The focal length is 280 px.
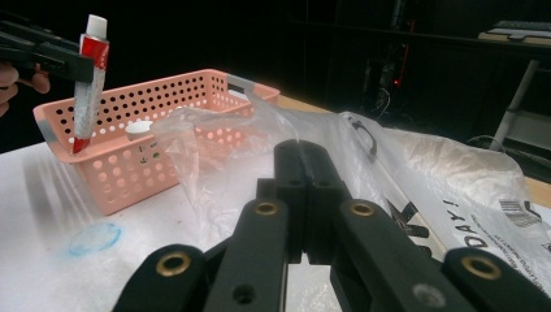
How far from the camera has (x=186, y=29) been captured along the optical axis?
1.12 m

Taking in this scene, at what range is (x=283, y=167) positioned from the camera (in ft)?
0.30

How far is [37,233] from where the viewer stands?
11.66 inches

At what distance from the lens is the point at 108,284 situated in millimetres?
244

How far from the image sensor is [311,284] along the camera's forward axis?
239mm

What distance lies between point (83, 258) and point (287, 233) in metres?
0.29

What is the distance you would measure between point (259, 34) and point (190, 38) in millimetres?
362

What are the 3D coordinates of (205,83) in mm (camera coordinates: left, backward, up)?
(138, -563, 143)

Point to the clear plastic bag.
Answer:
[421, 169]

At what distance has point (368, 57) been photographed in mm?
1844

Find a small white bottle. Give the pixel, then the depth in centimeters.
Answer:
[138, 129], 39.7 centimeters

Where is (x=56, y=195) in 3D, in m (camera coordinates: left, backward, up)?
(0.273, -0.351, -0.050)

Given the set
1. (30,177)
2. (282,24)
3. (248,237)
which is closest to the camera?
(248,237)

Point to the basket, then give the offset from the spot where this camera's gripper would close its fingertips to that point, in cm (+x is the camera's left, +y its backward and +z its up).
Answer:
(130, 176), offset (17.0, -20.3, -1.6)

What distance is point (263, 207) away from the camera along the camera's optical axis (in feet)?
0.24

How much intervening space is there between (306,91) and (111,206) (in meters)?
1.45

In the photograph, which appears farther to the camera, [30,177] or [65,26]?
[65,26]

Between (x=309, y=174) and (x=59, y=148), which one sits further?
(x=59, y=148)

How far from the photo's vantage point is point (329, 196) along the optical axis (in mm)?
79

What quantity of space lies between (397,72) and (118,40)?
174.3 cm
